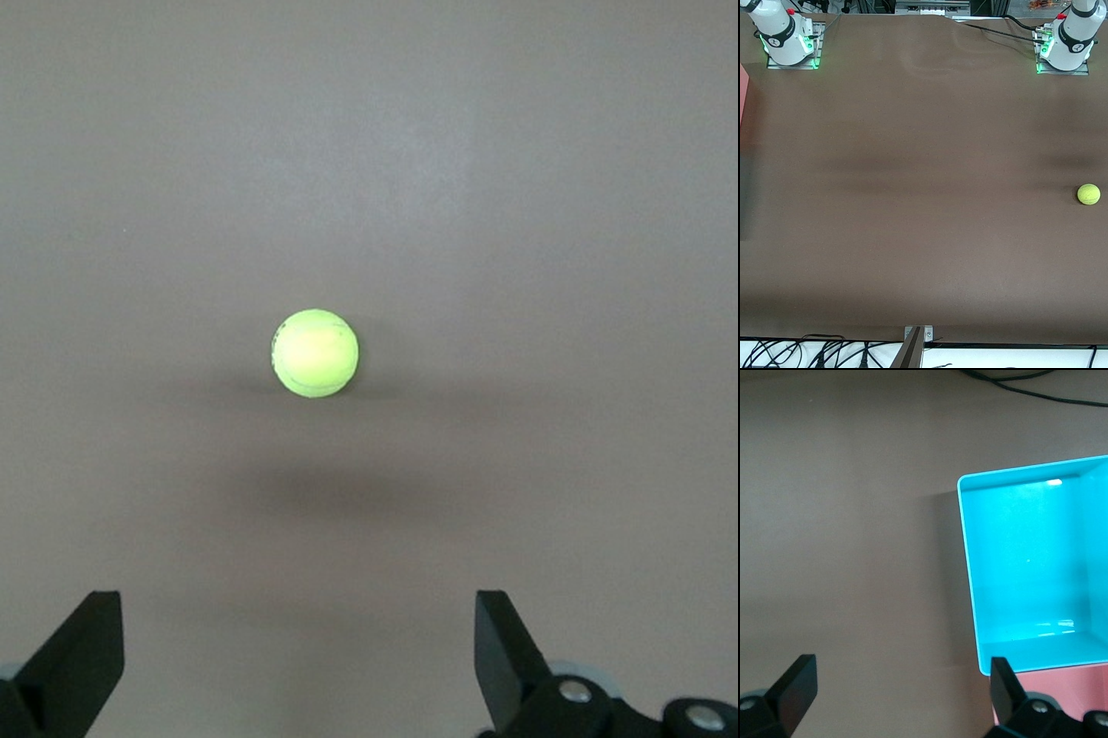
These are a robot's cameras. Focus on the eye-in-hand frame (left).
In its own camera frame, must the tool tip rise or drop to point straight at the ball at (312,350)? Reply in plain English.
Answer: Going by the hand-eye camera, the hand must shift toward the ball at (312,350) up.
